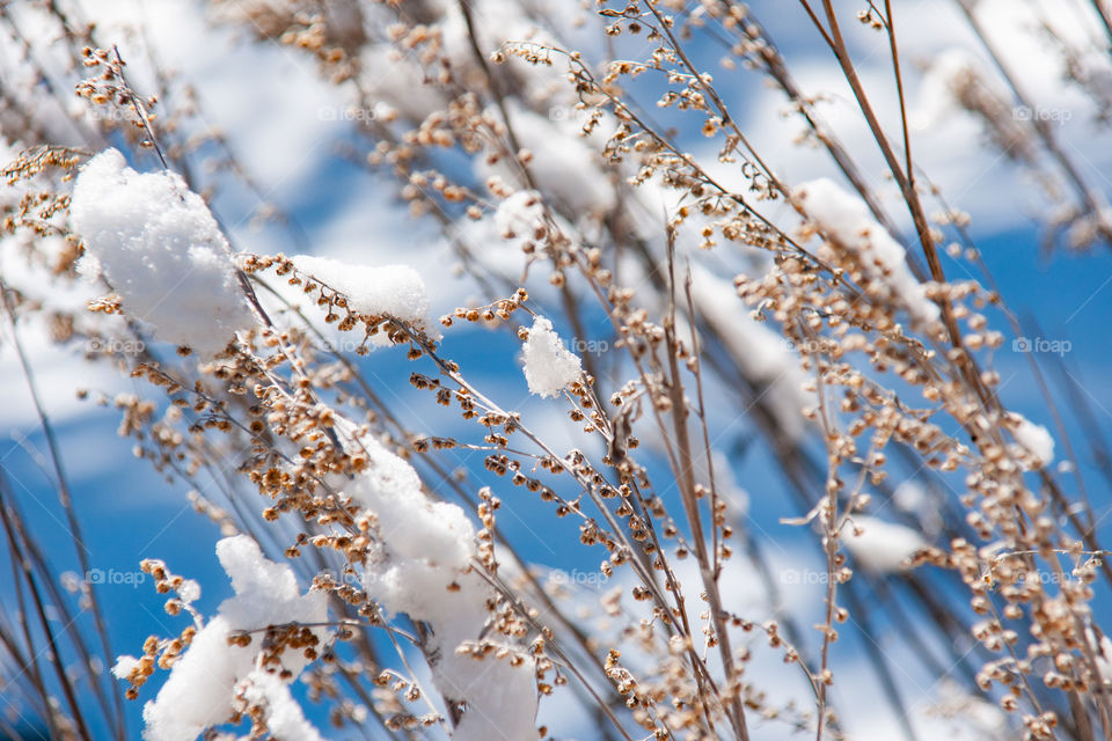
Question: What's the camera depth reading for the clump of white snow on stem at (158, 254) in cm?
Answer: approximately 26.7 centimetres

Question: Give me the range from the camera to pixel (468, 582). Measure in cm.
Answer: approximately 27.4 centimetres

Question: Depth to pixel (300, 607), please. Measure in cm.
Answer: approximately 27.7 centimetres

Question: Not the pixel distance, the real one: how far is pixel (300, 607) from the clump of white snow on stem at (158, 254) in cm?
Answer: approximately 10.1 centimetres

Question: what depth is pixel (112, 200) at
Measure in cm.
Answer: approximately 26.8 centimetres

